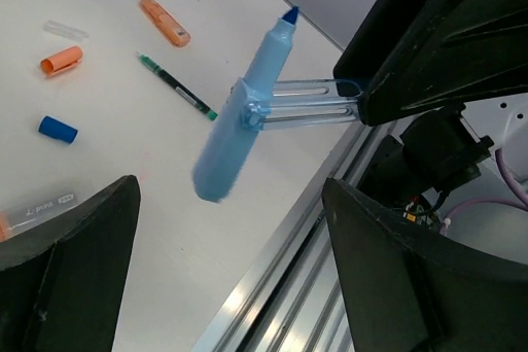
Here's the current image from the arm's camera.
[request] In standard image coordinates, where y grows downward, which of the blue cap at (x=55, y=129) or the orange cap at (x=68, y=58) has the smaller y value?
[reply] the orange cap
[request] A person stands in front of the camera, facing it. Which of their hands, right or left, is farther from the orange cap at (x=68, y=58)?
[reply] left
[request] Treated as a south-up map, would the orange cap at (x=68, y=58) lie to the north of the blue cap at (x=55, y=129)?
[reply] no
